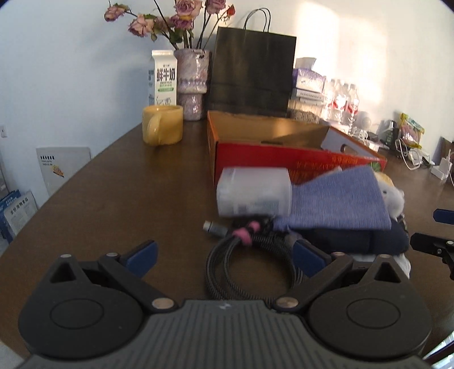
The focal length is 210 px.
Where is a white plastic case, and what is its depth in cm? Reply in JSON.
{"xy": [254, 196], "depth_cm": 22.8}
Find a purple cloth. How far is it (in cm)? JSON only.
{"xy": [338, 204], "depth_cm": 22.1}
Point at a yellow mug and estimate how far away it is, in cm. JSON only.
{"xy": [162, 125], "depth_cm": 42.1}
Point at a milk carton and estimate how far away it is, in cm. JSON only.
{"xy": [163, 77], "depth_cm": 54.0}
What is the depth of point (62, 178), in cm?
89.7
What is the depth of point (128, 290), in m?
0.064
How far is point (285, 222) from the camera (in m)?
0.222
